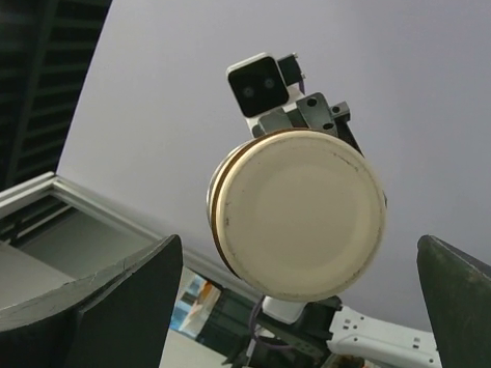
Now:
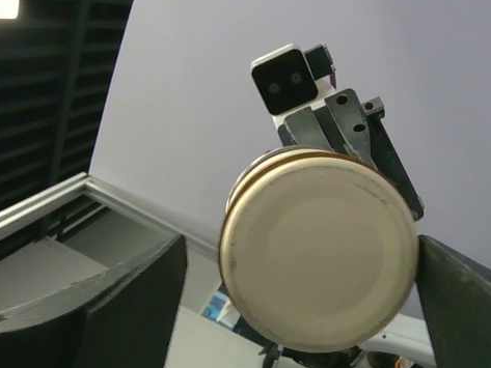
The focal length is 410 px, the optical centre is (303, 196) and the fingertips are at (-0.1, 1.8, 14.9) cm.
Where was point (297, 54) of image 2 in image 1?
[270, 61]
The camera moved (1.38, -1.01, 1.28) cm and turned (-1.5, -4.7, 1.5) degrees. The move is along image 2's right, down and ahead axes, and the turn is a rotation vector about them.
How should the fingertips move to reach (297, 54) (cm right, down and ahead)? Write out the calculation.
Same point in image 1: (270, 61)
Lens distortion: small
With the camera's turn undone = (270, 61) rotated by (1.5, 4.7, -1.5) degrees = (300, 50)
Disparity in y = 50 - 54 = -4 px, too small to triangulate
Depth ≈ 29.5 cm
Right of the camera = (x - centre x) * depth / focal length = (297 - 303) * 29.5 / 410 = -0.4 cm
Down from the camera = (y - centre y) * depth / focal length = (54 - 196) * 29.5 / 410 = -10.2 cm
Offset = (right, down, depth) - fingertips = (-0.4, -10.2, 29.5) - (-0.1, 1.8, 14.9) = (-0.3, -12.0, 14.6) cm
Would closing now pinch that exact spot? no
